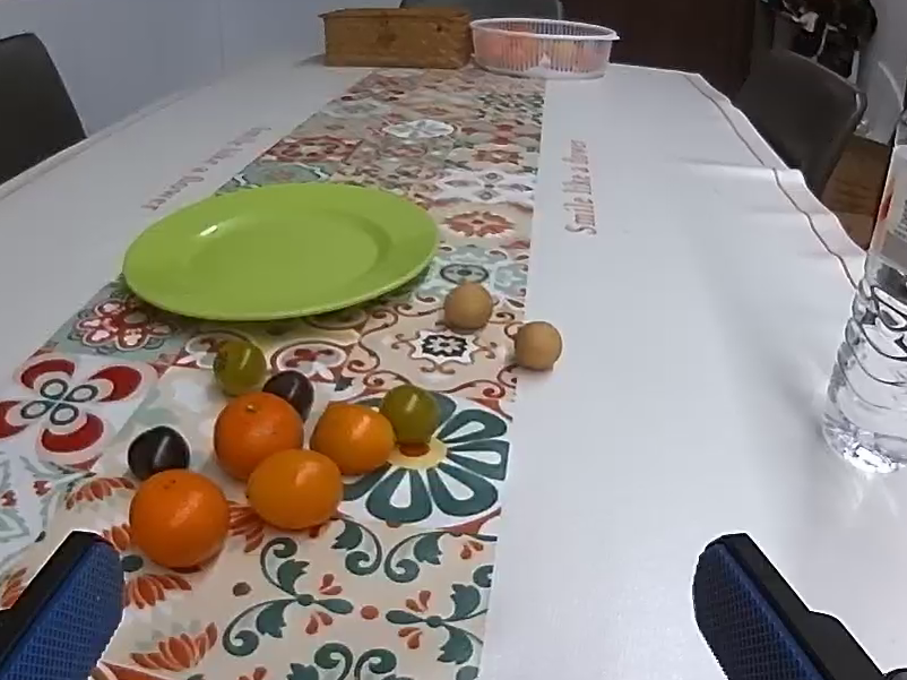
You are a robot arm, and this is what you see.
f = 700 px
Query: From where the camera stands, is the small orange at (294, 491) or the green plate closer?
a: the small orange
b: the green plate
Result: a
Query: Tell me the width of the small orange at (294, 491) in the real world.
a: 172 mm
b: 364 mm
c: 38 mm
d: 81 mm
Result: c
Query: Kindly provide the distance between the green plate at (275, 251) and the white basket at (514, 48).
a: 457 mm
b: 783 mm
c: 267 mm
Result: b
Query: distance camera the white basket
a: 1098 mm
b: 1838 mm
c: 656 mm
Result: a
